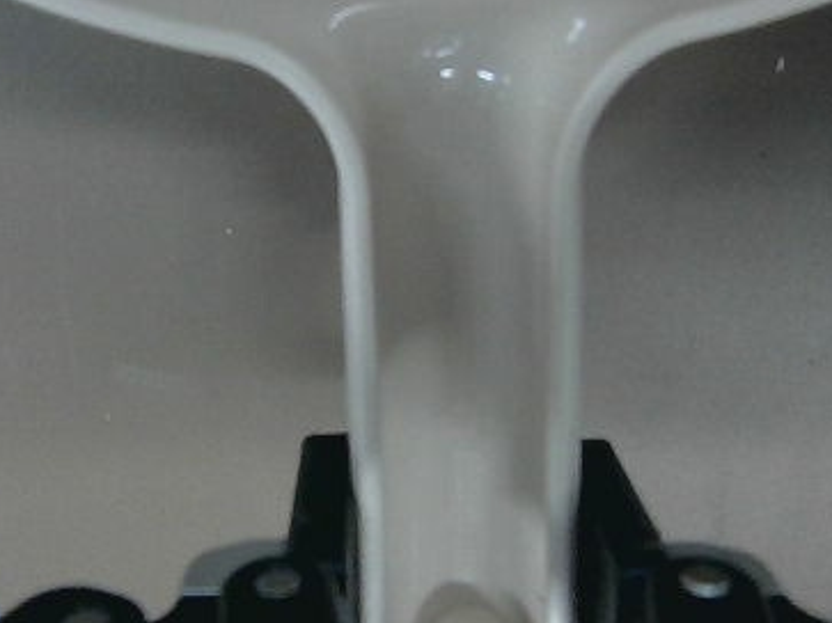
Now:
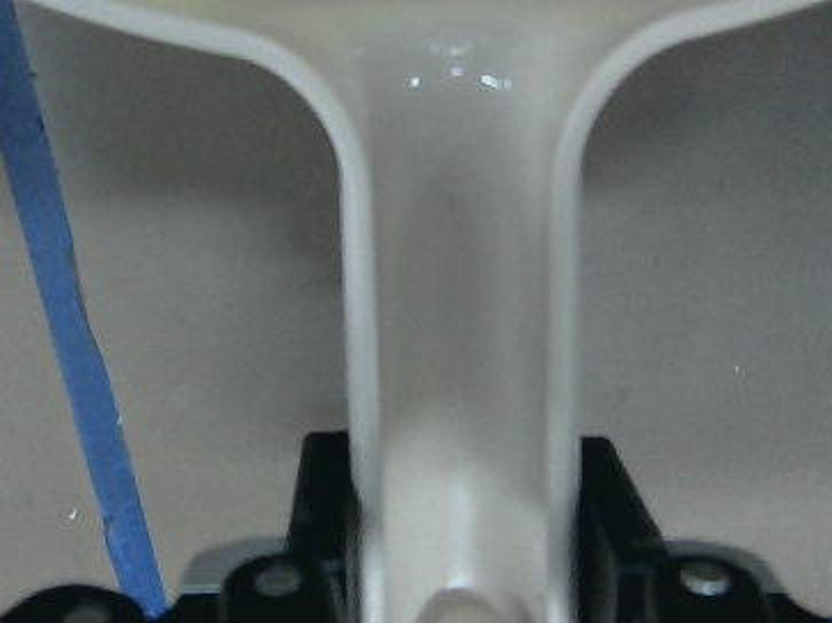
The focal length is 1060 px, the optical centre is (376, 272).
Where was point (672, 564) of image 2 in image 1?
on the gripper
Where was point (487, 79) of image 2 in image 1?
moved
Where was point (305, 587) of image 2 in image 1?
on the gripper
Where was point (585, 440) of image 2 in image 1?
on the gripper
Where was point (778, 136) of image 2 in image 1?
out of view
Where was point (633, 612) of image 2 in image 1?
on the gripper
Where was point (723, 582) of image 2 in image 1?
on the gripper
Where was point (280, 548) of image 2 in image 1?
on the gripper
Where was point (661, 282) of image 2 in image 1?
out of view
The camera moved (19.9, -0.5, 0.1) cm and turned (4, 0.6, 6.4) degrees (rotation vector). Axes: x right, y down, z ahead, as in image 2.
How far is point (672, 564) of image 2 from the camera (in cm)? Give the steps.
Match in image 1: it moves with the camera, so can't triangulate
Estimated depth ≈ 11.0 cm
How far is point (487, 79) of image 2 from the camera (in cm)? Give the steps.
Match in image 1: it moved, so can't triangulate
Estimated depth ≈ 14.7 cm
